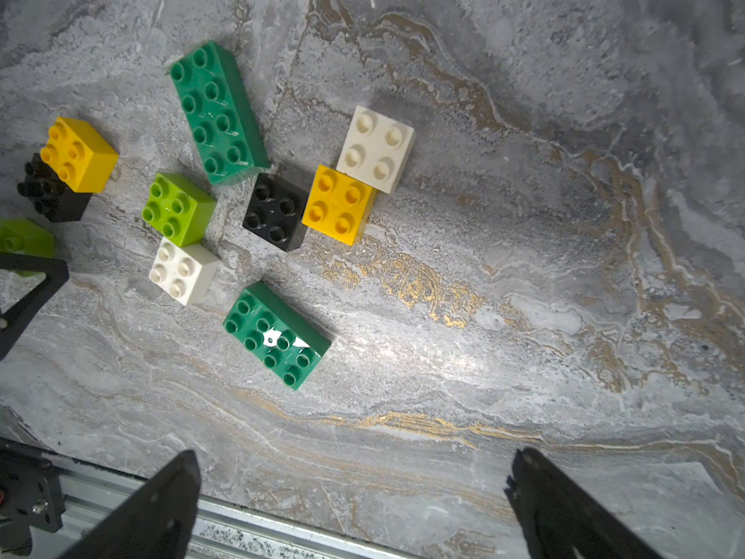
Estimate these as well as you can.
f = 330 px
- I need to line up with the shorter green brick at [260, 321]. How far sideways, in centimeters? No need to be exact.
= left 6
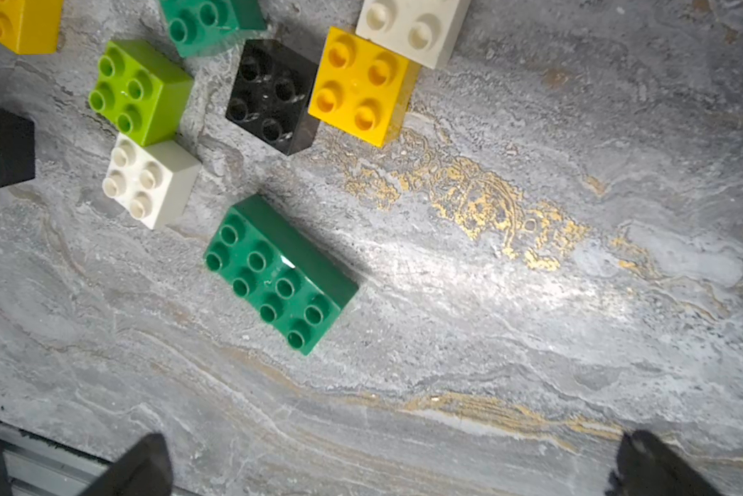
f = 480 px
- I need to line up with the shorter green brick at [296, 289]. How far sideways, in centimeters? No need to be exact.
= left 5
